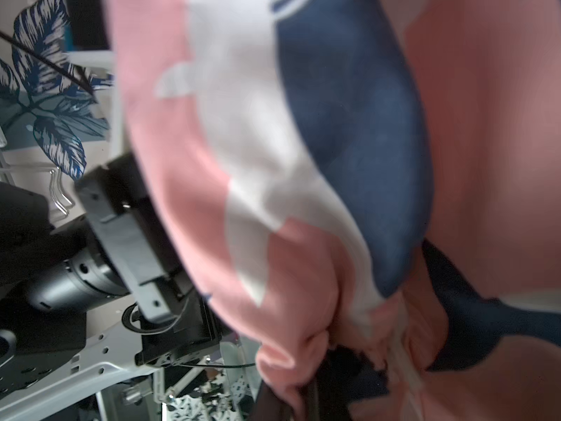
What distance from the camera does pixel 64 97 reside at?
1.598 feet

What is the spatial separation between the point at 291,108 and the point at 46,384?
0.40 metres

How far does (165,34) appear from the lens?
0.05 m

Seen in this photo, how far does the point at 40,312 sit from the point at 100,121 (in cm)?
48.2

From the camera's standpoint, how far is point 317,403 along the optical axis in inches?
2.37

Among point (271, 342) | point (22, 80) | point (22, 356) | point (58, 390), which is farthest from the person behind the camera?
point (22, 80)

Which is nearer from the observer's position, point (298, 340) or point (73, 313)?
point (298, 340)

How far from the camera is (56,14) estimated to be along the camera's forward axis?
44.5cm

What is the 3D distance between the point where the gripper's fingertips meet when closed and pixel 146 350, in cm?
27.4

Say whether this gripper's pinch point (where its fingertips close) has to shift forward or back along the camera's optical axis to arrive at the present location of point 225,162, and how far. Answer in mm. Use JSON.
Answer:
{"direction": "back", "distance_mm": 43}

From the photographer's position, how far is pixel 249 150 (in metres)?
0.05

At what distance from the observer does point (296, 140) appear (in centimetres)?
4.9

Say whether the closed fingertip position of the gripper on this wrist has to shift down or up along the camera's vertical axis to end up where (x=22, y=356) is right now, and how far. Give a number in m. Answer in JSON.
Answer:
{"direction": "down", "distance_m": 0.030}

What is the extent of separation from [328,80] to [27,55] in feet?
2.17

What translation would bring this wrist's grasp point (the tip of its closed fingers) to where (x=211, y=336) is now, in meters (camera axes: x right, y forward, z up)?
(-0.100, 0.236, -0.110)

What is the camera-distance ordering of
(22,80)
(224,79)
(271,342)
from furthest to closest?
(22,80)
(271,342)
(224,79)

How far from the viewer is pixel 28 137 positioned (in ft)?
1.60

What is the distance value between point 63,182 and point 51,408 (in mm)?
400

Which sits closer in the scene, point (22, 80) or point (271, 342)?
point (271, 342)

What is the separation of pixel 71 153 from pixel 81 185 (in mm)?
553

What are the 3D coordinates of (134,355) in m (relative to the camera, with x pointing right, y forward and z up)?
(-0.167, 0.286, -0.156)

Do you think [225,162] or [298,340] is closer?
[225,162]

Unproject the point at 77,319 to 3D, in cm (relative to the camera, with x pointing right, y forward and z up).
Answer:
(-13.8, 17.3, -7.0)

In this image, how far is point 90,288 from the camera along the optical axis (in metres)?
0.15

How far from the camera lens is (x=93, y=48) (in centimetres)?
10.5

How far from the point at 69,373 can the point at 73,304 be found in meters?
0.20

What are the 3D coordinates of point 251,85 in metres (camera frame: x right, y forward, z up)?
(-0.006, 0.047, 0.023)
